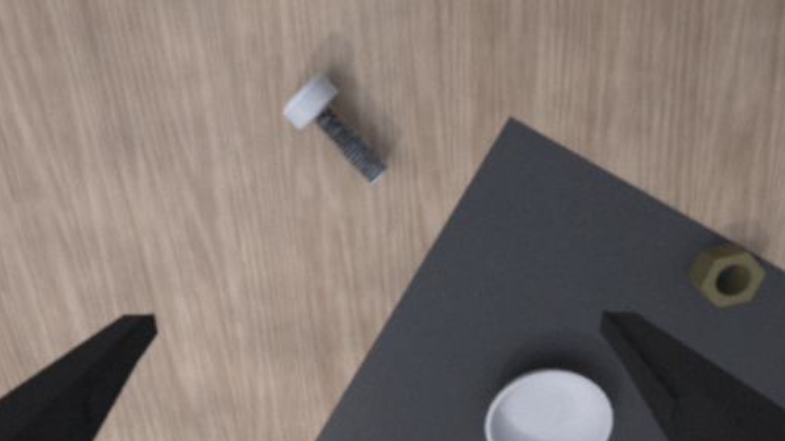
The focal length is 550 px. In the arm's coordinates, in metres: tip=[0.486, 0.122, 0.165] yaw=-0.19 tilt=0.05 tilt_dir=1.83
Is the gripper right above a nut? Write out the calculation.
Nut: pixel (735, 283)
Where the gripper would land: (384, 142)
Error right in the picture: about 0.217 m
Error up in the picture: about -0.087 m
Picture right, in the arm's axes = (cos(yaw), sin(yaw)) = (cos(-0.19), sin(-0.19)) = (0.982, -0.189)
Picture up, in the arm's axes = (-sin(yaw), cos(yaw)) = (0.189, 0.982)
Move = error right * picture right + error up * picture up = 0.217 * (0.982, -0.189) + (-0.087) * (0.189, 0.982) = (0.197, -0.126) m
New position = tip + move = (0.486, 0.122) + (0.197, -0.126) = (0.683, -0.004) m
Length of the move = sqrt(0.197^2 + (-0.126)^2) = 0.234 m
Lined up (within 0.02 m)? 0.234 >= 0.02, so no
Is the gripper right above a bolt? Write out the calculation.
Bolt: pixel (327, 121)
Where the gripper would land: (384, 142)
Error right in the picture: about -0.030 m
Error up in the picture: about 0.015 m
Picture right, in the arm's axes = (cos(yaw), sin(yaw)) = (cos(-0.19), sin(-0.19)) = (0.982, -0.189)
Picture up, in the arm's axes = (-sin(yaw), cos(yaw)) = (0.189, 0.982)
Move = error right * picture right + error up * picture up = -0.030 * (0.982, -0.189) + 0.015 * (0.189, 0.982) = (-0.027, 0.020) m
New position = tip + move = (0.486, 0.122) + (-0.027, 0.020) = (0.459, 0.142) m
Length of the move = sqrt((-0.027)^2 + 0.020^2) = 0.034 m
Lined up (within 0.02 m)? 0.034 >= 0.02, so no
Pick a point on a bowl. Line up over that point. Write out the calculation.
Bowl: pixel (548, 423)
Where the gripper would land: (384, 142)
Error right in the picture: about 0.114 m
Error up in the picture: about -0.194 m
Picture right, in the arm's axes = (cos(yaw), sin(yaw)) = (cos(-0.19), sin(-0.19)) = (0.982, -0.189)
Picture up, in the arm's axes = (-sin(yaw), cos(yaw)) = (0.189, 0.982)
Move = error right * picture right + error up * picture up = 0.114 * (0.982, -0.189) + (-0.194) * (0.189, 0.982) = (0.075, -0.212) m
New position = tip + move = (0.486, 0.122) + (0.075, -0.212) = (0.561, -0.090) m
Length of the move = sqrt(0.075^2 + (-0.212)^2) = 0.225 m
Lined up before moving (within 0.02 m)? 0.225 >= 0.02, so no
